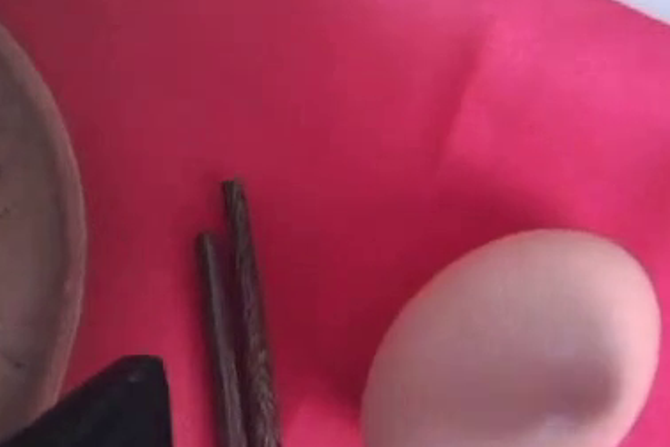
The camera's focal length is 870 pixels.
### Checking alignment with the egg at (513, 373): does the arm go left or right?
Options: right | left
right

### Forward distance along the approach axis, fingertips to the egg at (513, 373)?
0.8 inches

